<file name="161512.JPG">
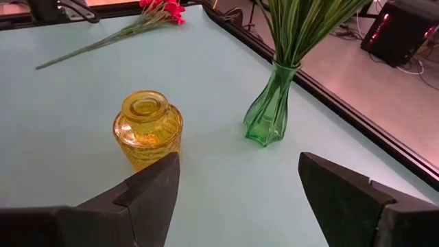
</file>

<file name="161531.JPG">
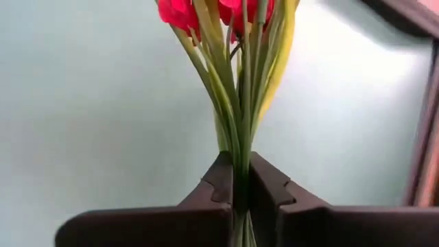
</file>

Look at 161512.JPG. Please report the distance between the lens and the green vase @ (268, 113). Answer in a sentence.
I'd estimate 11.8 inches.
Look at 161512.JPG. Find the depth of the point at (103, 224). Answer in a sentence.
The camera is 1.8 inches from the point at (103, 224).
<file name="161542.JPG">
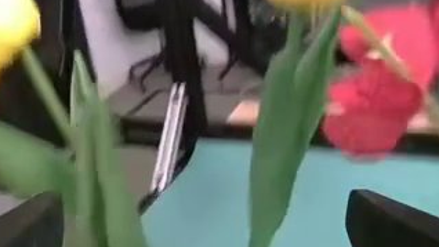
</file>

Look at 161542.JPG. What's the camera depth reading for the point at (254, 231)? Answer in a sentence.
That's 6.7 inches.
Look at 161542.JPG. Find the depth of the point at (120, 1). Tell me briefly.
Maybe 133.0 inches.
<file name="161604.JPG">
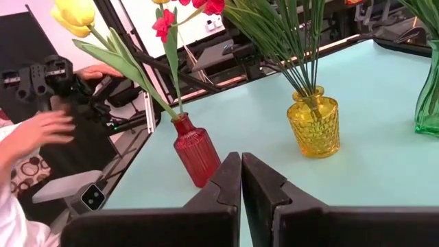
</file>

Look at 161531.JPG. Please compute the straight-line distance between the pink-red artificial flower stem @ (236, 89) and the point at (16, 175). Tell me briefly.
Close to 5.5 inches.
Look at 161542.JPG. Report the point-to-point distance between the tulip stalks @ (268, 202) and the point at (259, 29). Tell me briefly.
Somewhere around 136.7 inches.
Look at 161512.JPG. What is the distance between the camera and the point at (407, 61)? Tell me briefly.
Estimated at 97.3 inches.
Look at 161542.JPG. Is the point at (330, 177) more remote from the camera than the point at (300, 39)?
yes
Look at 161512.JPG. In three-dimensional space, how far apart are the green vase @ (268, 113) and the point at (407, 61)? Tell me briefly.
Somewhere around 119.5 inches.
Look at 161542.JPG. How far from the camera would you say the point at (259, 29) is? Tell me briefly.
139.5 inches, roughly.
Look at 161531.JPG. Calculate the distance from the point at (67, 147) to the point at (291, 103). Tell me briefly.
Best guess: 6.3 inches.
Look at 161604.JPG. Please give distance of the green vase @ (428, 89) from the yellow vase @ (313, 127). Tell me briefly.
Estimated: 5.9 inches.
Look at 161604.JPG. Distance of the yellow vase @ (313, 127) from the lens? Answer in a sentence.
I'd say 12.1 inches.
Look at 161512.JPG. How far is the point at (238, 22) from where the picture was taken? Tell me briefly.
Estimated at 24.1 inches.
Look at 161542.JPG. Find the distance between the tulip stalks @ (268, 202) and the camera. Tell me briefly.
Looks like 6.6 inches.
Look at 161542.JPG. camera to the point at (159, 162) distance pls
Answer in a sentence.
The depth is 24.1 inches.
